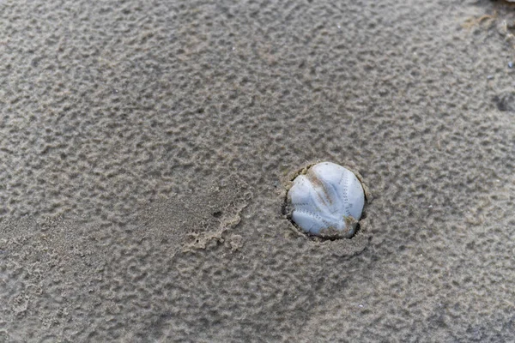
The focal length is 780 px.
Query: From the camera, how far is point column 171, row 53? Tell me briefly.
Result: Its depth is about 0.430 m.
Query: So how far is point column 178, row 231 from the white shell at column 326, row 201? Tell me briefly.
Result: approx 0.077 m
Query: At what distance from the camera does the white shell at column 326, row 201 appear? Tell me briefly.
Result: 0.401 m from the camera.
